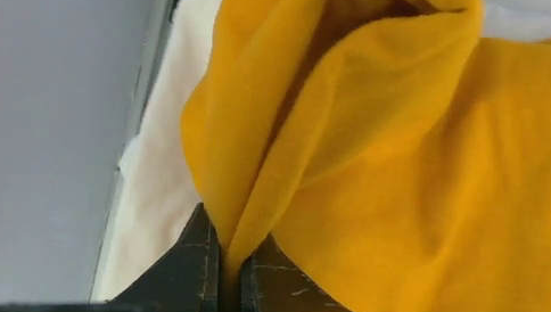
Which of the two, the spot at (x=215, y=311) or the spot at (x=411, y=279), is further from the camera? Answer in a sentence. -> The farther one is the spot at (x=411, y=279).
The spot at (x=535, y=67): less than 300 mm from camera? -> yes
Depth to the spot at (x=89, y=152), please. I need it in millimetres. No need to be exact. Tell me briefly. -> Close to 358 mm.
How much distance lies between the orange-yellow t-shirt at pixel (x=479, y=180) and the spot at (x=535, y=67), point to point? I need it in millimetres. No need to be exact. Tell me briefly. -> Looks like 47 mm.
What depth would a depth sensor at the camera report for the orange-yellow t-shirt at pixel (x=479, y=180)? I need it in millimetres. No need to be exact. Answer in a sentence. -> I'd say 189 mm.
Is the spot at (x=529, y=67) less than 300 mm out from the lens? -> yes
